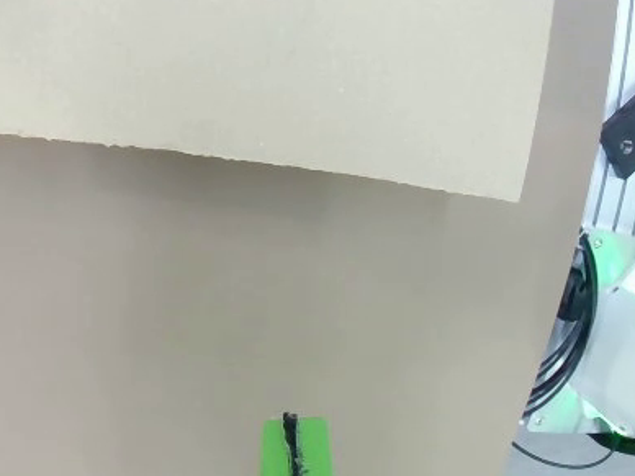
closer to viewer point (339, 228) vs point (131, 5) = point (131, 5)
closer to viewer point (69, 74) vs point (195, 226) = point (69, 74)
closer to viewer point (301, 403) vs point (139, 103) = point (139, 103)
point (403, 4) observed depth (millimeters) = 253
